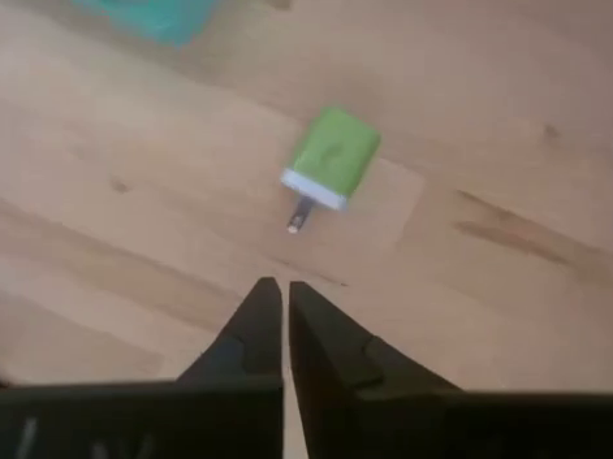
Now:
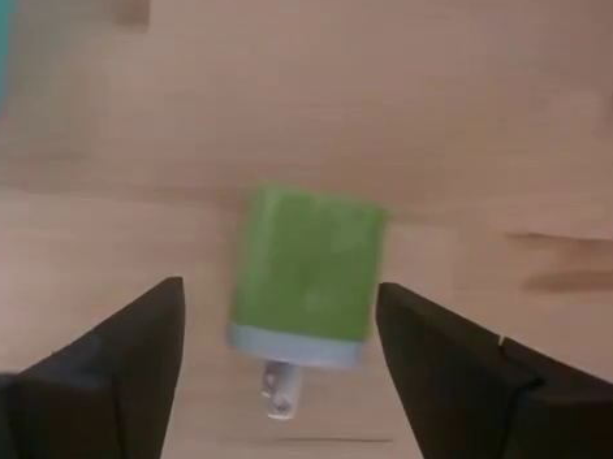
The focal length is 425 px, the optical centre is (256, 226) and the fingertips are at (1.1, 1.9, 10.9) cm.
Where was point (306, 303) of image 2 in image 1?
[326, 167]
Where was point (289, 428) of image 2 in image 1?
[293, 250]
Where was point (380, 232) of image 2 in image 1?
[374, 147]
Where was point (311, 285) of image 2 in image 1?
[333, 158]
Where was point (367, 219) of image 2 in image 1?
[370, 137]
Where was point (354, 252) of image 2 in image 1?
[357, 149]
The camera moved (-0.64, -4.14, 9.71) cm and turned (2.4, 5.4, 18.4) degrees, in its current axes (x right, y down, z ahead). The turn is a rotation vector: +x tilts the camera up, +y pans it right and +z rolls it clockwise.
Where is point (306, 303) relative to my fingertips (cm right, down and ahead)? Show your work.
In image 1: (326, 167)
Lens distortion: small
Without the rotation = (326, 167) rotated by (-2.4, -5.4, -18.4) degrees = (267, 173)
Shift in y = 173 - 303 = -130 px
Pixels from centre = 173 - 226 = -53 px
Depth = (focal length * move down - pixels from centre * move ahead) / shift = (425 * (-4.14) - (-53) * 9.71) / (-130) = (-1759.5 - (-514.63)) / (-130) = -1244.87 / (-130) = 9.6 cm
Right of the camera = (x - centre x) * depth / focal length = (306 - 256) * 9.6 / 425 = 1.1 cm
Down from the camera = (y - centre y) * depth / focal length = (303 - 226) * 9.6 / 425 = 1.7 cm
Offset = (right, down, depth) - fingertips = (1.1, 1.7, 9.6) - (1.1, 1.9, 10.9) = (0.0, -0.2, -1.3) cm
Between the fingers? yes
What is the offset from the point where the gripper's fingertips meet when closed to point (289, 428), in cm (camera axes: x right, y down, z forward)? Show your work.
In image 1: (293, 250)
Lens distortion: small
Without the rotation = (293, 250) rotated by (-2.4, -5.4, -18.4) degrees = (262, 261)
Shift in y = 261 - 428 = -167 px
Pixels from centre = 261 - 226 = 35 px
Depth = (focal length * move down - pixels from centre * move ahead) / shift = (425 * (-4.14) - 35 * 9.71) / (-167) = (-1759.5 - 339.85) / (-167) = -2099.35 / (-167) = 12.6 cm
Right of the camera = (x - centre x) * depth / focal length = (289 - 256) * 12.6 / 425 = 1.0 cm
Down from the camera = (y - centre y) * depth / focal length = (428 - 226) * 12.6 / 425 = 6.0 cm
Offset = (right, down, depth) - fingertips = (1.0, 6.0, 12.6) - (1.1, 1.9, 10.9) = (-0.1, 4.1, 1.7) cm
Between the fingers? no
